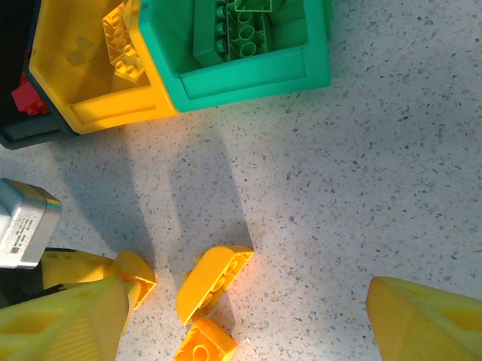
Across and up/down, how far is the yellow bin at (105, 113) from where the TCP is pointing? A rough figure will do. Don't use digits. twelve centimetres left and one centimetre up
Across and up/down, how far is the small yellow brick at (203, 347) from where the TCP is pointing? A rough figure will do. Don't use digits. three centimetres left and twelve centimetres down
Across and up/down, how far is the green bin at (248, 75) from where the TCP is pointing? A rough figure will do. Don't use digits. zero centimetres right and five centimetres up
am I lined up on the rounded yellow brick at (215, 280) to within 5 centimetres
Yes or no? no
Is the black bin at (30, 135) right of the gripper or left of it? left
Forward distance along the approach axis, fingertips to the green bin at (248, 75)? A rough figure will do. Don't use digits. fifteen centimetres
